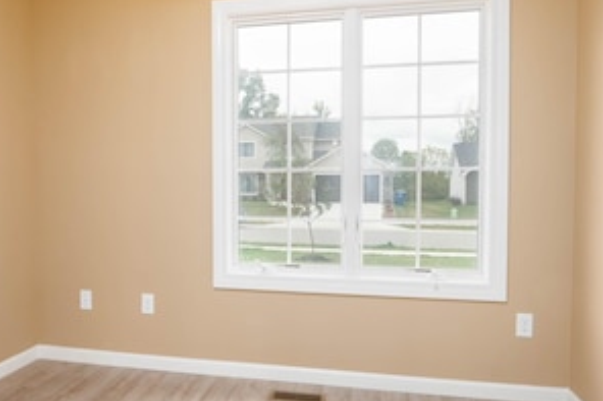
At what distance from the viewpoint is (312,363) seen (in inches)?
130

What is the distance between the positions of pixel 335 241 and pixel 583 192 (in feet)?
4.23

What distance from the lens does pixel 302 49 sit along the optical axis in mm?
3431

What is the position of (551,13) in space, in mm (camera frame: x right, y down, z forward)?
(1261, -958, 3171)

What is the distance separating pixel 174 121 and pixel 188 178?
36 centimetres

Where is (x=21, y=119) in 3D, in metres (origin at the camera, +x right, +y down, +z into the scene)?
(-1.81, -0.52, 3.45)

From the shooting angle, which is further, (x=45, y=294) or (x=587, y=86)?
(x=45, y=294)

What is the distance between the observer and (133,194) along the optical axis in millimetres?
3472

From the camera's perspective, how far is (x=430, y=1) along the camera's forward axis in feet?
10.7

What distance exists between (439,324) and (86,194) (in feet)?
7.56

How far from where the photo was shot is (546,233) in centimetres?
318

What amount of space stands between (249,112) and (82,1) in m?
1.30

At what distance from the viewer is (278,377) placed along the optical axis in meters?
3.33

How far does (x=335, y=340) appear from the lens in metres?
3.30

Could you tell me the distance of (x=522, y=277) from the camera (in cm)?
318

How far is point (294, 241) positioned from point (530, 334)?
139 centimetres

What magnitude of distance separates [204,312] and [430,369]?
4.45 feet

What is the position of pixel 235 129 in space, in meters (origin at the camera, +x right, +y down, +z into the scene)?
(-0.43, -0.43, 3.45)

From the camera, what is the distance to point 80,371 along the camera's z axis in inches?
132
